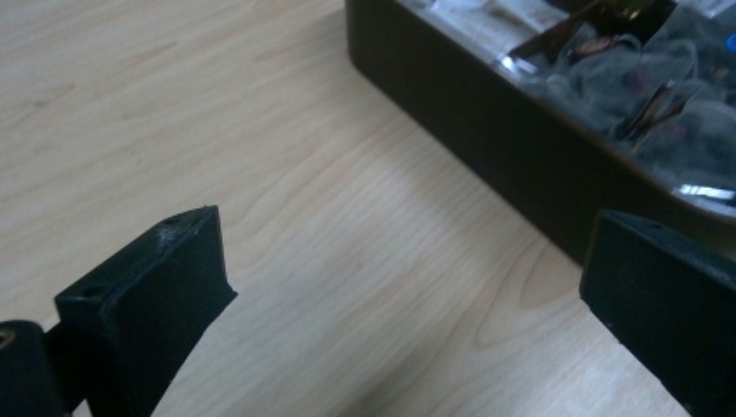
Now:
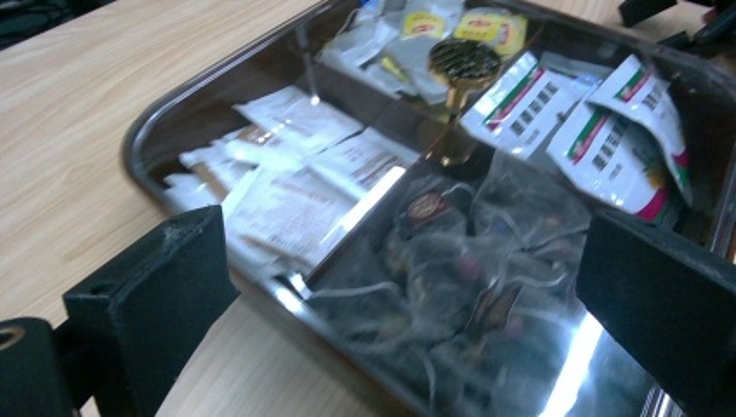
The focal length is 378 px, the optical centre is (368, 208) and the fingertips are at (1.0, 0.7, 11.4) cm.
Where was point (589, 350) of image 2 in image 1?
out of view
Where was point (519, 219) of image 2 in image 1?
[697, 53]
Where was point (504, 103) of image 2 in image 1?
out of view
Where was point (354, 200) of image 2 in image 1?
[531, 29]
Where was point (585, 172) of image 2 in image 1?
out of view
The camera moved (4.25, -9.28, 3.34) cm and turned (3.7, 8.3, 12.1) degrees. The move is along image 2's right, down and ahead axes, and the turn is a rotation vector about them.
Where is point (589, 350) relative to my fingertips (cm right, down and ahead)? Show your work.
Match in image 1: out of view, so can't triangulate
Estimated depth: about 13.0 cm
Right of the camera = (x - centre x) * depth / focal length = (589 - 368) * 13.0 / 378 = 7.6 cm
Down from the camera = (y - centre y) * depth / focal length = (350 - 208) * 13.0 / 378 = 4.9 cm
From the fingertips = (right, down, depth) - fingertips = (7.6, 4.9, 13.0) - (1.0, 0.7, 11.4) = (6.6, 4.2, 1.6) cm
Between the fingers? no
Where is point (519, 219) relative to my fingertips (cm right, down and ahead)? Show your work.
Match in image 1: (697, 53)
Lens distortion: small
With the camera's turn undone = (697, 53) rotated by (-3.7, -8.3, -12.1) degrees = (573, 42)
Disparity in y = 42 - 219 = -177 px
Pixels from centre = 42 - 208 = -166 px
Depth = (focal length * move down - pixels from centre * move ahead) / disparity = (378 * (-9.28) - (-166) * 3.34) / (-177) = (-3507.84 - (-554.44)) / (-177) = -2953.4 / (-177) = 16.7 cm
Right of the camera = (x - centre x) * depth / focal length = (519 - 368) * 16.7 / 378 = 6.7 cm
Down from the camera = (y - centre y) * depth / focal length = (219 - 208) * 16.7 / 378 = 0.5 cm
From the fingertips = (right, down, depth) - fingertips = (6.7, 0.5, 16.7) - (1.0, 0.7, 11.4) = (5.7, -0.2, 5.3) cm
Between the fingers? no
